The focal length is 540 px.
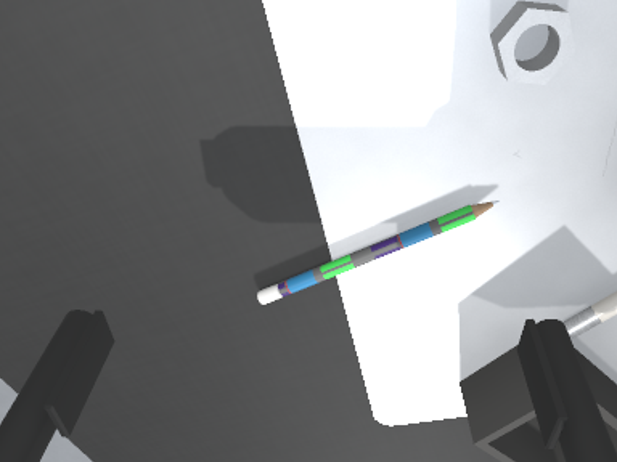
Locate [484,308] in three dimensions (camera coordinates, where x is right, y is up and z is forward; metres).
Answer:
(0.097, -0.043, 0.288)

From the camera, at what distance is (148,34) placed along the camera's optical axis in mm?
220

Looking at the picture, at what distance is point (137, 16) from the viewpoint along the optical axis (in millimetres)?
217

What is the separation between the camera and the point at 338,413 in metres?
0.341

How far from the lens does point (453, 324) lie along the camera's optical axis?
0.295 metres

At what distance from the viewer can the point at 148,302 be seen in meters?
0.295

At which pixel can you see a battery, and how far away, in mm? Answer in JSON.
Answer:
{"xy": [606, 308], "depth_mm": 274}

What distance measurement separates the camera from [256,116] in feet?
0.773

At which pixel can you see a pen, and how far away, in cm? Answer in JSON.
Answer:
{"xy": [375, 251], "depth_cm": 26.2}

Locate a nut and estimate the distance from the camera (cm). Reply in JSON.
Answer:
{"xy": [547, 55], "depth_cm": 20.9}

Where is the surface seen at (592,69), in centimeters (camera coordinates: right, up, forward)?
(11.5, 6.5, 21.8)

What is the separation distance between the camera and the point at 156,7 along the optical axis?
21.5 cm

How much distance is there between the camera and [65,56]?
22.6 cm

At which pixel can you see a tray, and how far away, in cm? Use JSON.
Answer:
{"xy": [523, 446], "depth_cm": 31.1}
